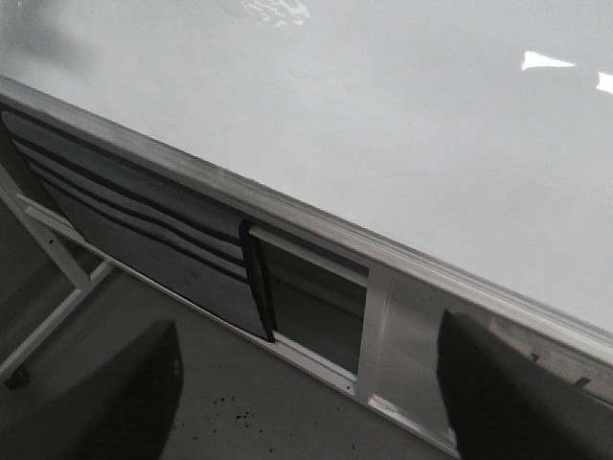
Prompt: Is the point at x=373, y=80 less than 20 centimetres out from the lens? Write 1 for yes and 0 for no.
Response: 0

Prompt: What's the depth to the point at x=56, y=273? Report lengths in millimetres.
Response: 1210 millimetres, roughly.

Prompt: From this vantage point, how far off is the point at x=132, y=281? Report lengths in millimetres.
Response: Its depth is about 1290 millimetres.

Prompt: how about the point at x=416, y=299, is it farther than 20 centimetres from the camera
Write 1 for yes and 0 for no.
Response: 1

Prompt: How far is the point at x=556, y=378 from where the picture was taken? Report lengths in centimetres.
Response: The camera is 8.3 centimetres from the point at x=556, y=378.

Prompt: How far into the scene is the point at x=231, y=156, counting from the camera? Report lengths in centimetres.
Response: 36.5 centimetres.

